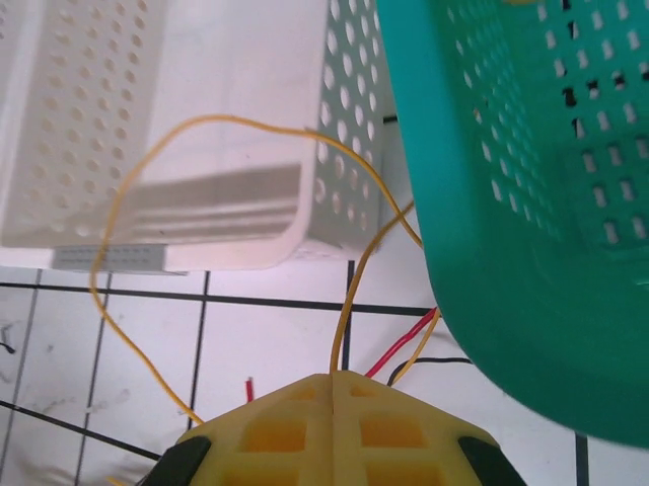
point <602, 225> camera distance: 0.156m
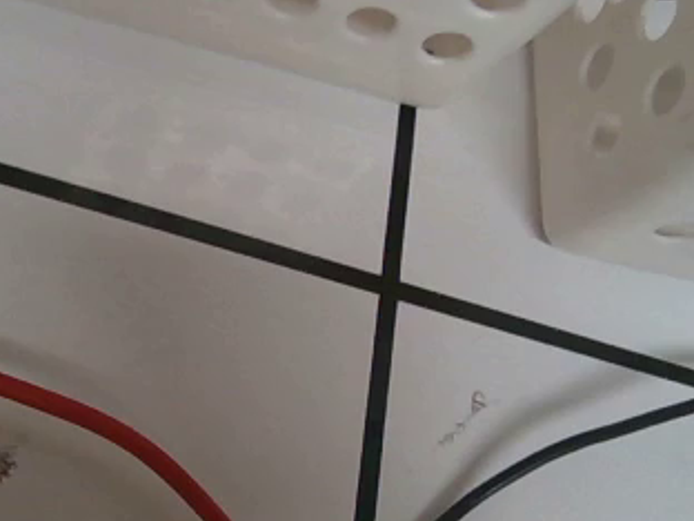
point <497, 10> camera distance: 0.153m
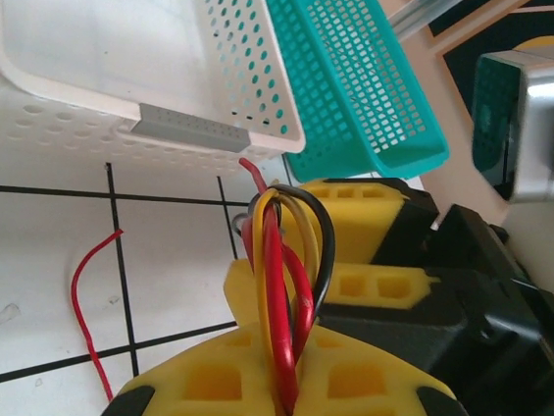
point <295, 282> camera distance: 0.078m
